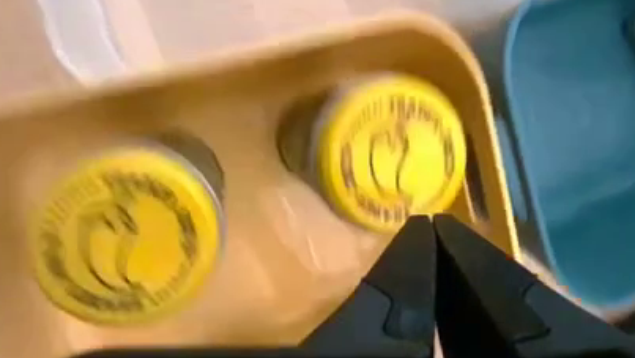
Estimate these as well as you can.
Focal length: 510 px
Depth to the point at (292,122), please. 25.5 centimeters
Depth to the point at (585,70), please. 28.8 centimeters
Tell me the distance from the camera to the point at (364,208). 15.9 centimeters
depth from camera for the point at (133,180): 14.7 centimeters
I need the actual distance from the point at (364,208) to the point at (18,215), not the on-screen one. 16.7 centimeters
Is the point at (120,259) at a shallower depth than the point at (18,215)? yes
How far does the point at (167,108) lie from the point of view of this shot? 24.8 centimeters
